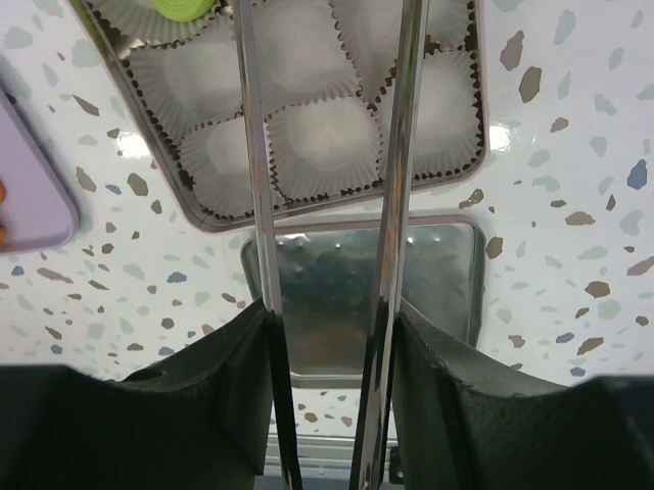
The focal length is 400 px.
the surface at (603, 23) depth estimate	220 millimetres
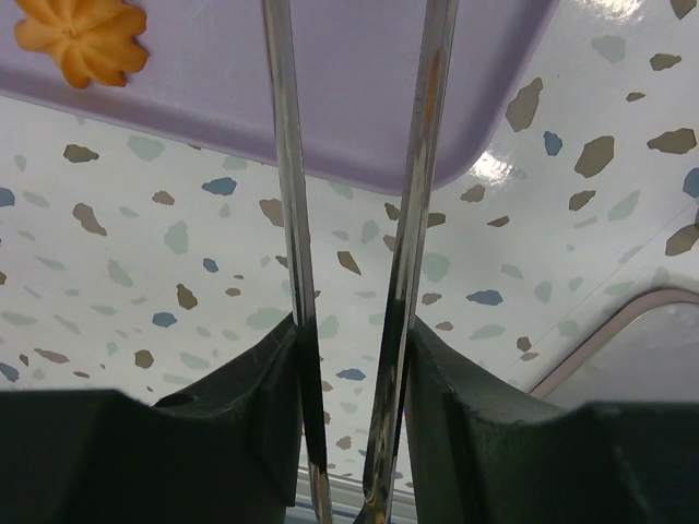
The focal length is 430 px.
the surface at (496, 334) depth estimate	254 millimetres
